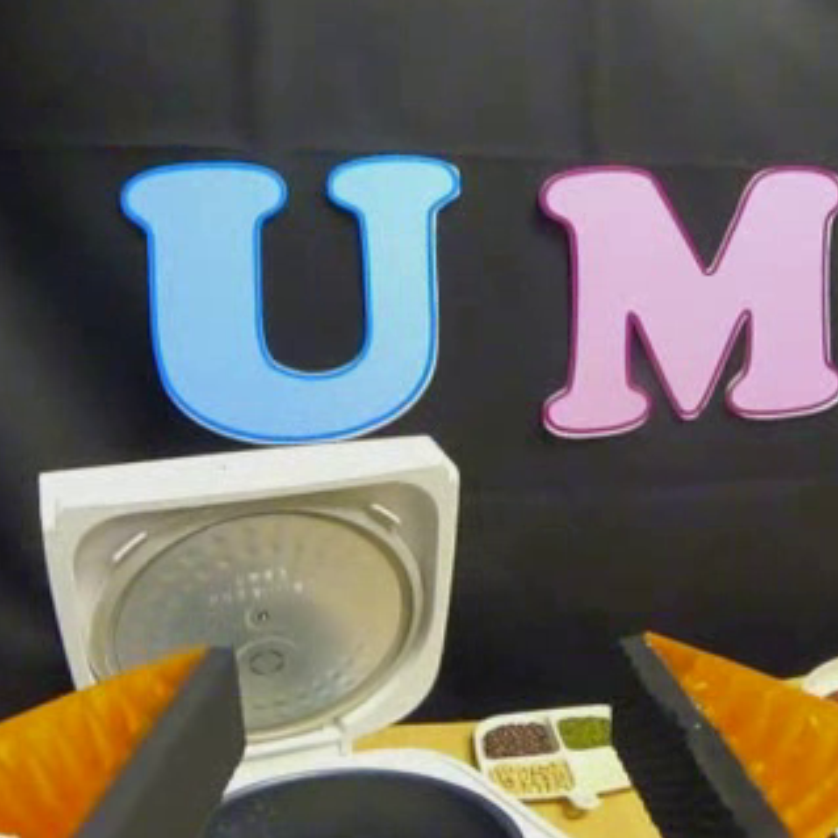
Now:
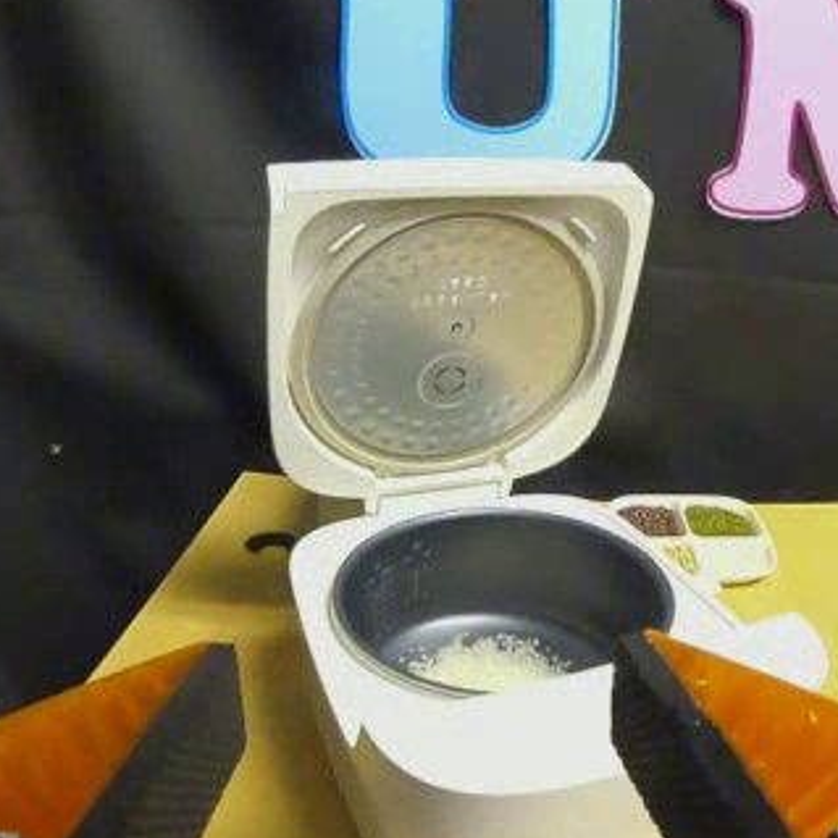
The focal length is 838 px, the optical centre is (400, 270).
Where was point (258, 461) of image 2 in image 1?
hidden
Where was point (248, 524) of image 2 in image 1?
hidden
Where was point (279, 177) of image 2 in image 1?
[53, 489]
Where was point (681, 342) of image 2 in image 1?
[536, 564]
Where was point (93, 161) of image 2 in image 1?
out of view
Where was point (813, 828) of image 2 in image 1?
on the gripper
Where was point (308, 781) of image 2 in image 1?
out of view
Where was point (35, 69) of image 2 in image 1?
out of view
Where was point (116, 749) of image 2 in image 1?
on the gripper
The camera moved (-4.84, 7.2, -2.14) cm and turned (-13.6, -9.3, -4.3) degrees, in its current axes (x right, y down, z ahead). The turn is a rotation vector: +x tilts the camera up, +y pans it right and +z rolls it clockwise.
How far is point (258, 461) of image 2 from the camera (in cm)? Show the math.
Same point in image 1: hidden, so can't triangulate
Depth by eye ≈ 93.3 cm
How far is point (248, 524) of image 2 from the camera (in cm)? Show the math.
Same point in image 1: hidden, so can't triangulate
Depth by eye ≈ 77.3 cm
